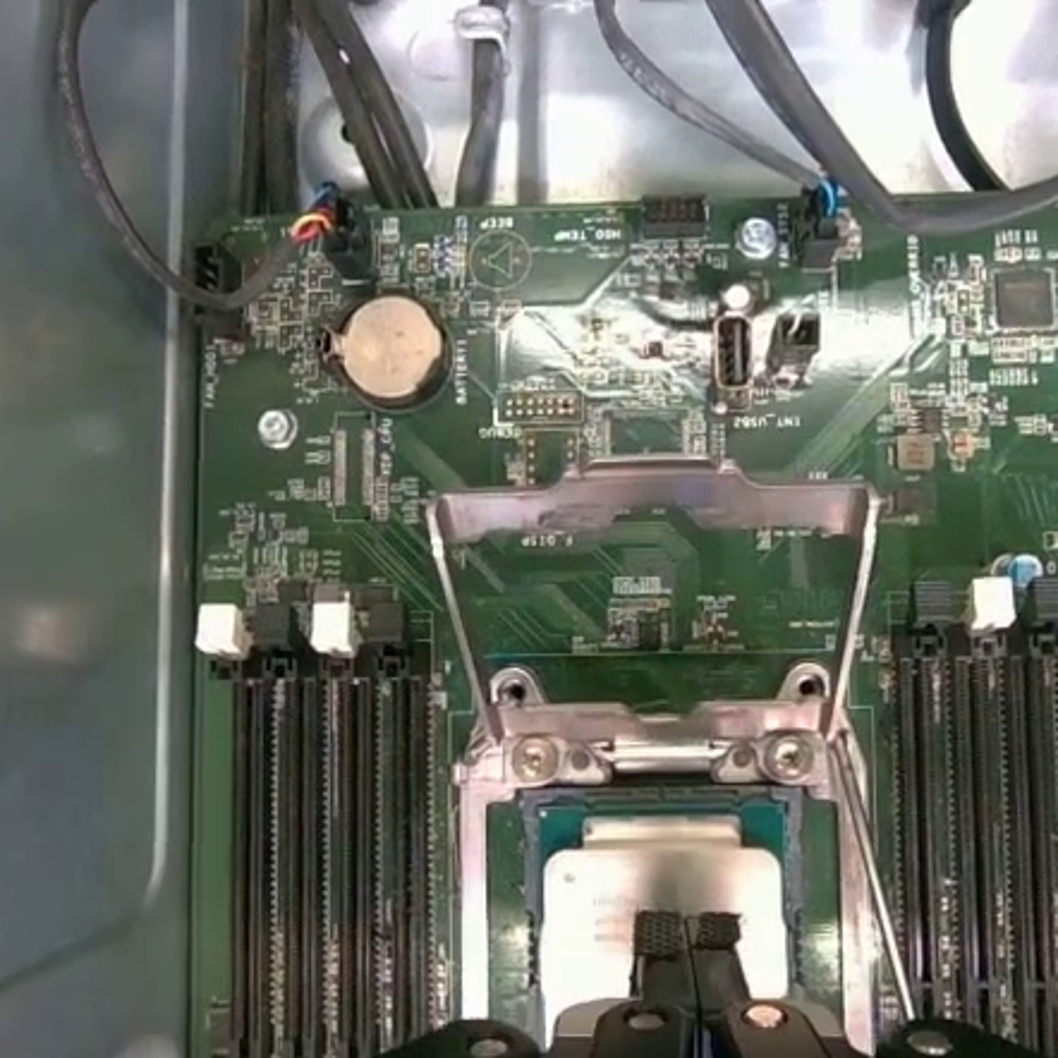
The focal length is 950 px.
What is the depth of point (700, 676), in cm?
18.0
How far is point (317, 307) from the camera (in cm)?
18.8
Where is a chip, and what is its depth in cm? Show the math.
Position in the image: (1025, 288)
Opposite edges: (994, 299), (1054, 299)
Size in the image = 1054 - 994 = 60 px
Real size ≈ 1.2 cm
Distance = focal length · real size / size in the image = 950 · 1.2 / 60 = 19.0 cm
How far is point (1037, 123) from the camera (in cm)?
20.0
